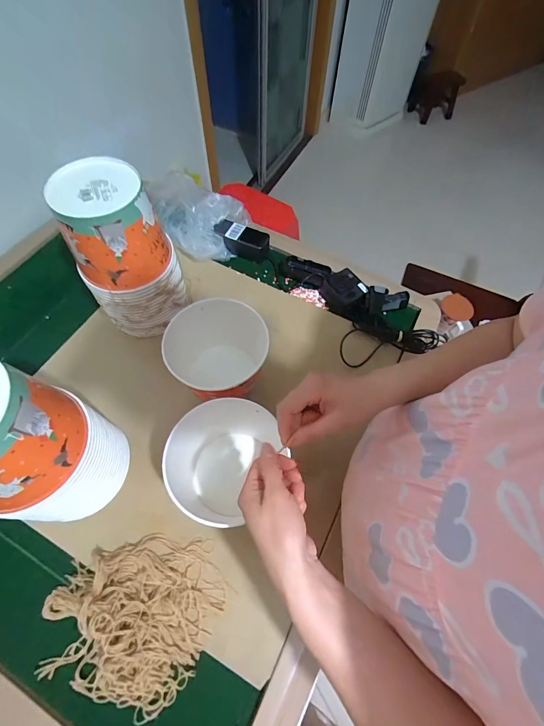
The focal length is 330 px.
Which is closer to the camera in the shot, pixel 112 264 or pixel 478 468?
pixel 478 468

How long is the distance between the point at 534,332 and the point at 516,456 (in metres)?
0.130

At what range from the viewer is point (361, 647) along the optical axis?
0.254 metres

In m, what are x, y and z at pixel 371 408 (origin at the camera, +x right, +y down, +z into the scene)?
(0.105, 0.048, 0.347)

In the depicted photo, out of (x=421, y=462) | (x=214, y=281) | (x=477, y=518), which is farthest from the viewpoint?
(x=214, y=281)

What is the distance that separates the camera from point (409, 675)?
0.249 metres

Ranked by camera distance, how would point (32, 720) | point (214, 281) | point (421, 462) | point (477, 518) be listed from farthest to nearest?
point (214, 281) → point (32, 720) → point (421, 462) → point (477, 518)

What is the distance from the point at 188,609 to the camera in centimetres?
45.9

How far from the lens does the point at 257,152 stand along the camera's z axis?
7.859 feet

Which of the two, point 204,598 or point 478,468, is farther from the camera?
point 204,598

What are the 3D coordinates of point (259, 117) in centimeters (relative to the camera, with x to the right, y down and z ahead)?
(-8.5, -166.8, 223.5)

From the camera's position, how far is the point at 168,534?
1.657 ft

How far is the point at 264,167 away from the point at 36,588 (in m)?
2.679

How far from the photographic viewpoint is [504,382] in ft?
0.862

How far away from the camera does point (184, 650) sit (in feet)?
1.414

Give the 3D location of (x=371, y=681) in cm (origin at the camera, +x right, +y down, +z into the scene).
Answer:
(7.3, 23.3, 24.0)

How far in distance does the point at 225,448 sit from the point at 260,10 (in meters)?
2.252

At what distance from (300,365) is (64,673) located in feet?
1.890

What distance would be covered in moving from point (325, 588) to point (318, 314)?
0.531m

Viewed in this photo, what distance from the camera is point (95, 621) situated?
1.354ft

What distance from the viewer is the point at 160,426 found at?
599mm

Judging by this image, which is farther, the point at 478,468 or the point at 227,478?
the point at 227,478

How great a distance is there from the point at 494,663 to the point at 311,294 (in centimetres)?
63.9
